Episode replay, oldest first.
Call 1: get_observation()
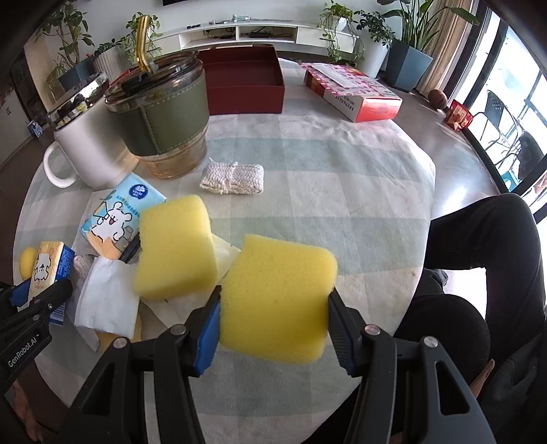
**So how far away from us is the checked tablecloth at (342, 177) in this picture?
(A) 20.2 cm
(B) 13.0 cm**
(A)

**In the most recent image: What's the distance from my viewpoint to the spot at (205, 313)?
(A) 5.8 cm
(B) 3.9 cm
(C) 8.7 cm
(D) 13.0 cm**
(C)

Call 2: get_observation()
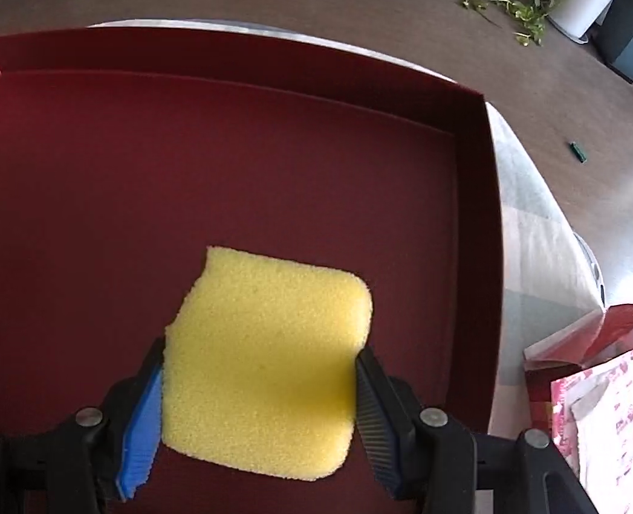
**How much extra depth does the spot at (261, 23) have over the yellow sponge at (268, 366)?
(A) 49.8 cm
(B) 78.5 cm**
(B)

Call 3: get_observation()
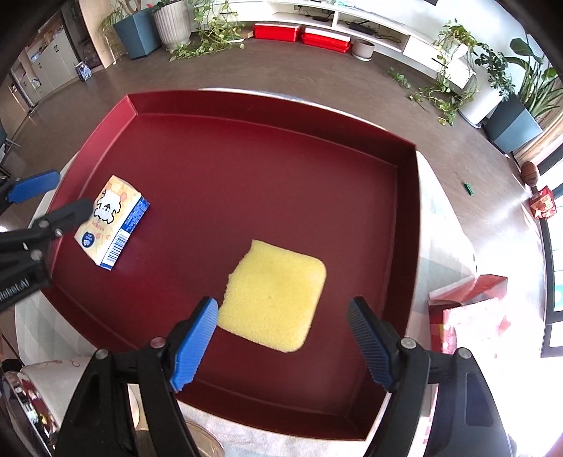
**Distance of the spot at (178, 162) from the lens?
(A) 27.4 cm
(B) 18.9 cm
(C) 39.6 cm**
(B)

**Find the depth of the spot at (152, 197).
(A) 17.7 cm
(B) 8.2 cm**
(A)

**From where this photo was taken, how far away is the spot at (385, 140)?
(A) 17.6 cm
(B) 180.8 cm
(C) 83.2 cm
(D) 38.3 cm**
(A)

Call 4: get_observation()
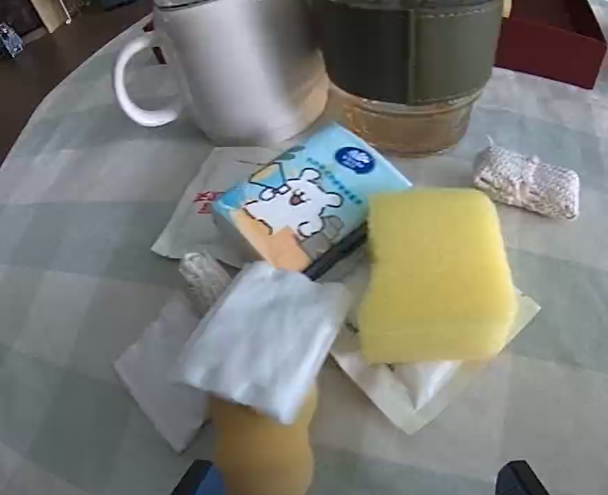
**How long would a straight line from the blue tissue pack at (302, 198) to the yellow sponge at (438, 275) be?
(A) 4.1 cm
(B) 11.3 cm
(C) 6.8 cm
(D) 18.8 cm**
(C)

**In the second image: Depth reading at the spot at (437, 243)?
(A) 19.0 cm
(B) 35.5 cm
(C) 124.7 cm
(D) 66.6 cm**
(A)

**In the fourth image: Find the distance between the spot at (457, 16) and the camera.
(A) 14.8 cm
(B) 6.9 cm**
(A)

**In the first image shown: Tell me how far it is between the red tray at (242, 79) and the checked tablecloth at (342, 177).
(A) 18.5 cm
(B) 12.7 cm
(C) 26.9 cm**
(C)

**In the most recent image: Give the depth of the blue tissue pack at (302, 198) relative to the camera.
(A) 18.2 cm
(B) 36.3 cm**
(A)

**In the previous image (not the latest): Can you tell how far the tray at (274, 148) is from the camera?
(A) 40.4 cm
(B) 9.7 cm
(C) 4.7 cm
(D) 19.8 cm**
(D)

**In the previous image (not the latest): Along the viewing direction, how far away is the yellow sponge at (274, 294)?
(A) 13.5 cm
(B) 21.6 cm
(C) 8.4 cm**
(A)

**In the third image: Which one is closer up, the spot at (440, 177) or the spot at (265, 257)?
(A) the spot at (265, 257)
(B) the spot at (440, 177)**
(A)

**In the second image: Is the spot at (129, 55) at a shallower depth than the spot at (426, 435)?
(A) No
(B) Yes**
(A)

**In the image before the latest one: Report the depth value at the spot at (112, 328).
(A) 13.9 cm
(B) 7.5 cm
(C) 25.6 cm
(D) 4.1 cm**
(A)

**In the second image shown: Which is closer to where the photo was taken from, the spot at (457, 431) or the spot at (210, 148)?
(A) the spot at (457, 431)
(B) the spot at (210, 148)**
(A)

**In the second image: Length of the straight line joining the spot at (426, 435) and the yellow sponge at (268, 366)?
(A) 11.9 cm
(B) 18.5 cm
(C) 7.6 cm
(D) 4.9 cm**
(D)

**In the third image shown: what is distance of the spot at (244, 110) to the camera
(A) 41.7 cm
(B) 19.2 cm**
(B)

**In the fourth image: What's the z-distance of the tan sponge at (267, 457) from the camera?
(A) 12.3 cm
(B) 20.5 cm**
(A)

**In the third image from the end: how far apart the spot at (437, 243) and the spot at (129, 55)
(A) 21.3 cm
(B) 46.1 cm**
(A)

